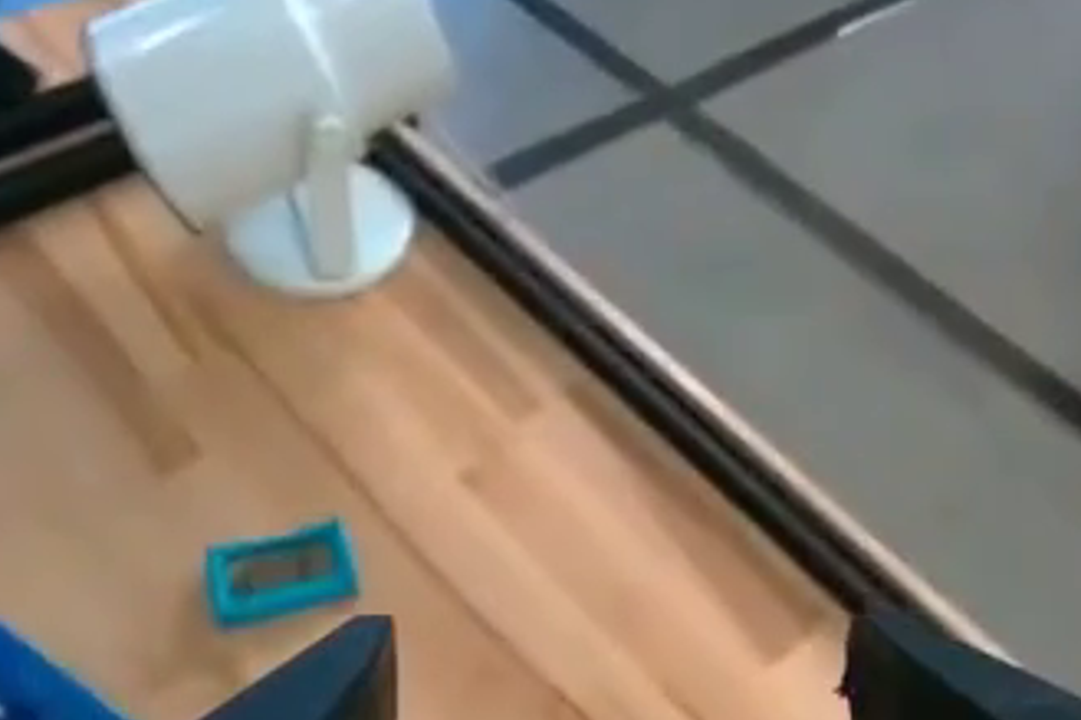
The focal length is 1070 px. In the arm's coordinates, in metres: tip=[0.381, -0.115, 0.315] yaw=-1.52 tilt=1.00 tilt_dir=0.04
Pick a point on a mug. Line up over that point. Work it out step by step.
Mug: at (280, 54)
Where the gripper would land: below the picture
Gap right in the picture ≈ -0.127 m
Gap up in the picture ≈ 0.392 m
Picture right, in the arm's axes = (cos(yaw), sin(yaw)) = (cos(-1.52), sin(-1.52)) = (0.051, -0.999)
Picture up, in the arm's axes = (-sin(yaw), cos(yaw)) = (0.999, 0.051)
Move = gap right * picture right + gap up * picture up = -0.127 * (0.051, -0.999) + 0.392 * (0.999, 0.051) = (0.385, 0.147) m
New position = tip + move = (0.381, -0.115) + (0.385, 0.147) = (0.766, 0.032) m
Length of the move = sqrt(0.385^2 + 0.147^2) = 0.412 m
Lined up to begin with (within 0.02 m)? 0.412 >= 0.02, so no
